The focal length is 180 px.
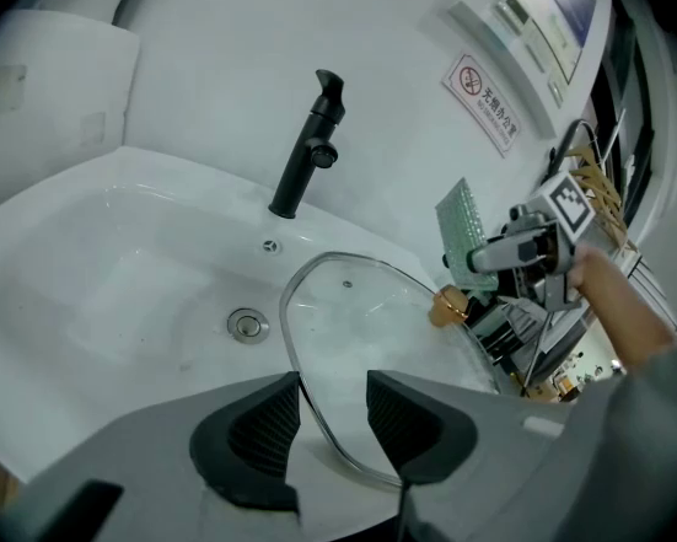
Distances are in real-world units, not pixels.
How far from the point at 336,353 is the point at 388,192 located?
34.9cm

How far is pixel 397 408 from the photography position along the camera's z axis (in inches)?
2.57

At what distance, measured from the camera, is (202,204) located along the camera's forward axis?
0.218 m

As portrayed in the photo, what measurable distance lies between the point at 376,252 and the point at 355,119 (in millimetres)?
263

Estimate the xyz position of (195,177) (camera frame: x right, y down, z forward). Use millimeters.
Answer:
(-231, -157, 242)

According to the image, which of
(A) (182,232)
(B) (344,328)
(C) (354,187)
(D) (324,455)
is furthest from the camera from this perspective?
(C) (354,187)

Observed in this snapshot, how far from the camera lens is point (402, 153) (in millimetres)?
347

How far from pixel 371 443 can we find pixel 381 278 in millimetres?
273

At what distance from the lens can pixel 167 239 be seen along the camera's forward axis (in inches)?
8.82

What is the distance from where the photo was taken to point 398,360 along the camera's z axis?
12.56 inches

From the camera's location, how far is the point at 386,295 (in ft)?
1.152

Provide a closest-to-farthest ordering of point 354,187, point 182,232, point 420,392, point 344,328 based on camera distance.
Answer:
point 420,392, point 182,232, point 344,328, point 354,187

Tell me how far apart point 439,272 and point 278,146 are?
55.0cm

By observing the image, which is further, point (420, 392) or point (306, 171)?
point (306, 171)

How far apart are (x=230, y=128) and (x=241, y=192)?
0.137 metres

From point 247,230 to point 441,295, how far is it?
0.841 ft

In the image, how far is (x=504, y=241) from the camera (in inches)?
5.97

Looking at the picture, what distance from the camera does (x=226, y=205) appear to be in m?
0.238

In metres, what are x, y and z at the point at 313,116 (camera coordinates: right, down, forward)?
(-0.031, -0.206, 0.207)

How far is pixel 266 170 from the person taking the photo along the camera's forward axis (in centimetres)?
32.0

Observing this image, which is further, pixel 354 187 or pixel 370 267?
pixel 354 187

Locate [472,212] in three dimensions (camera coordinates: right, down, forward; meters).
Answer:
(0.149, -0.067, 0.178)

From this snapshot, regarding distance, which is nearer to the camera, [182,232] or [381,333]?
[182,232]
